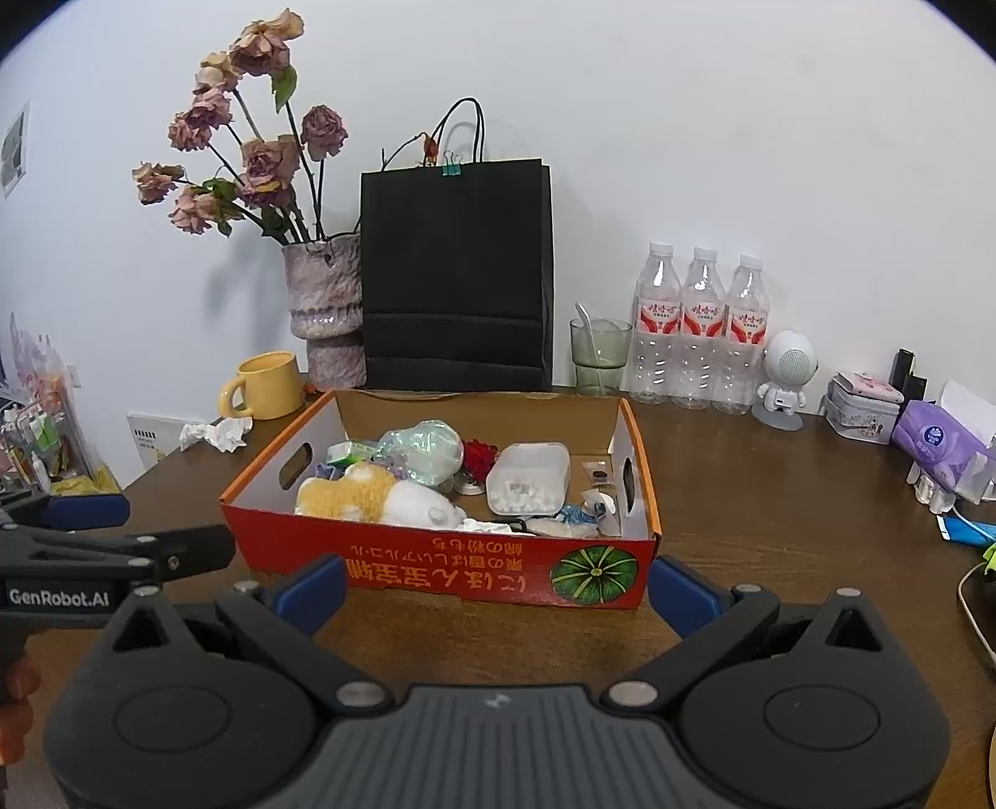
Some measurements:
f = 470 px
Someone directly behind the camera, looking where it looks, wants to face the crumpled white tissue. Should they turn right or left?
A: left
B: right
A

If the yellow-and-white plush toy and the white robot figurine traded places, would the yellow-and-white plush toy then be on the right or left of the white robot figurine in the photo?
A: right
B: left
A

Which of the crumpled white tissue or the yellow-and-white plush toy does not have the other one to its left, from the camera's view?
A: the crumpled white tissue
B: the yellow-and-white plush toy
A

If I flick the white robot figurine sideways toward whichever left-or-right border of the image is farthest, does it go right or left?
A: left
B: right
A

